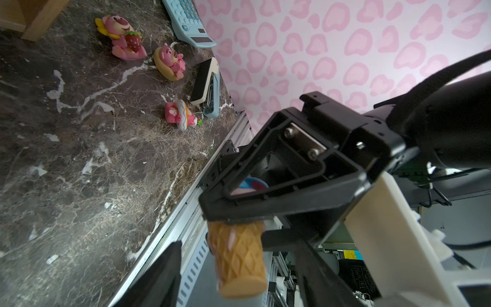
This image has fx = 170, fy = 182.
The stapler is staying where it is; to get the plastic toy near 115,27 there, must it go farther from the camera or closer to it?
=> farther
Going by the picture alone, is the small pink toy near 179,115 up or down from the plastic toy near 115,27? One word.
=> down
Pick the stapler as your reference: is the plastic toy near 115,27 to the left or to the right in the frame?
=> left
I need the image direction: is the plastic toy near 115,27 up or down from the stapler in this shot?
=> up
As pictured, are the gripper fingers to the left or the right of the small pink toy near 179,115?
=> right
